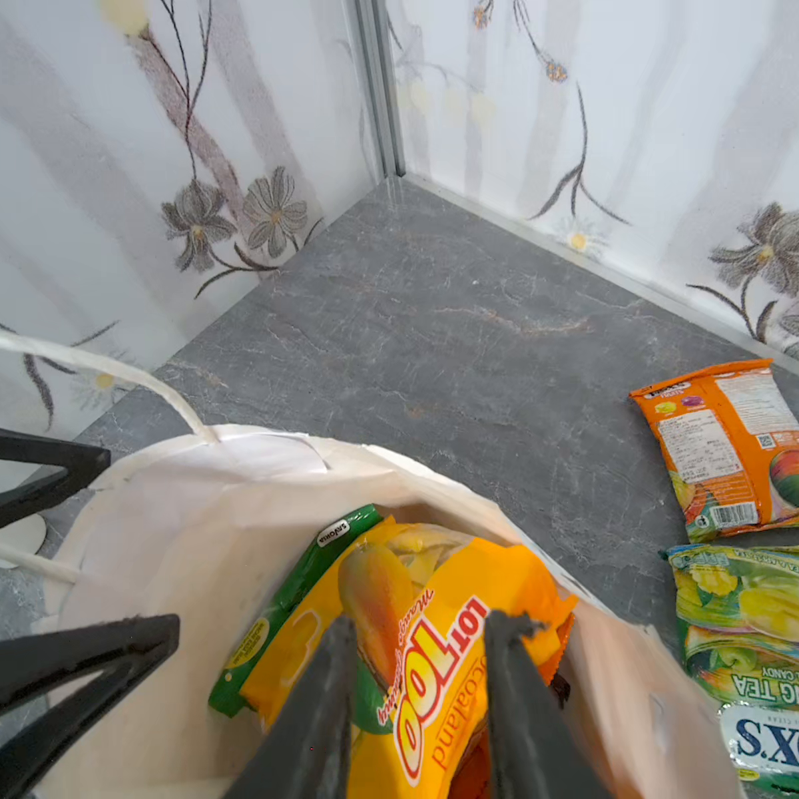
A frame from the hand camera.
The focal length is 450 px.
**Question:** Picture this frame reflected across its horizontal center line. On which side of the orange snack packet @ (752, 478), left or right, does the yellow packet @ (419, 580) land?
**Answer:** left

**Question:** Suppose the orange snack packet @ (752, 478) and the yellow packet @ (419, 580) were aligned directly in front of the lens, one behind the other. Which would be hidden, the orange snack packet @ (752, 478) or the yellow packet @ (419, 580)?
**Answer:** the orange snack packet

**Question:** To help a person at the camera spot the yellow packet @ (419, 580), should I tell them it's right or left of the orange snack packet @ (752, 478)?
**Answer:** left

